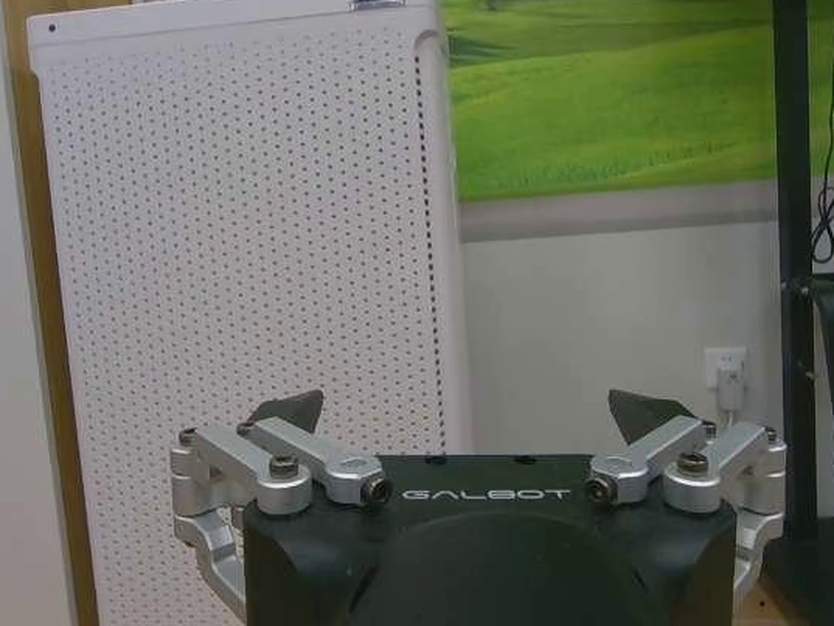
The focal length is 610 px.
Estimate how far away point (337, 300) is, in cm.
81.4
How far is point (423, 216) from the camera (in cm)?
79.3
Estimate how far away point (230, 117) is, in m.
0.809
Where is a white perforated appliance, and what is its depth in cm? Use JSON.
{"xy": [252, 156], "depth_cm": 81.2}
